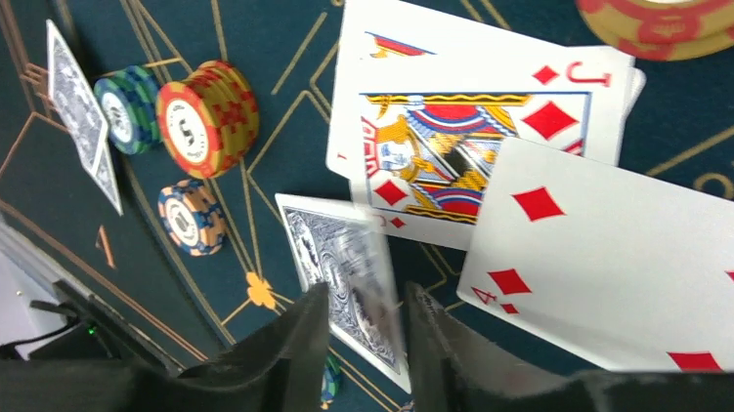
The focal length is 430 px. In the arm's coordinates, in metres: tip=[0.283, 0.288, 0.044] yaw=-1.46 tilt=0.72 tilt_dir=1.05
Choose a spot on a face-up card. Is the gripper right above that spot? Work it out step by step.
Face-up card: at (621, 263)
Spot straight below the gripper: (362, 315)
Gap right in the image ≈ 0.071 m
Gap up in the image ≈ 0.030 m
Image right, in the arm's axes = (cos(yaw), sin(yaw)) = (cos(-1.46), sin(-1.46)) = (0.111, -0.994)
Image up, in the arm's axes = (-sin(yaw), cos(yaw)) = (0.994, 0.111)
Move = gap right * image right + gap up * image up = 0.071 * (0.111, -0.994) + 0.030 * (0.994, 0.111) = (0.038, -0.067) m
Goal = tip + move = (0.283, 0.288) + (0.038, -0.067) = (0.321, 0.221) m
Distance to move = sqrt(0.038^2 + (-0.067)^2) = 0.077 m
Lined up (within 0.02 m)? 0.077 >= 0.02, so no
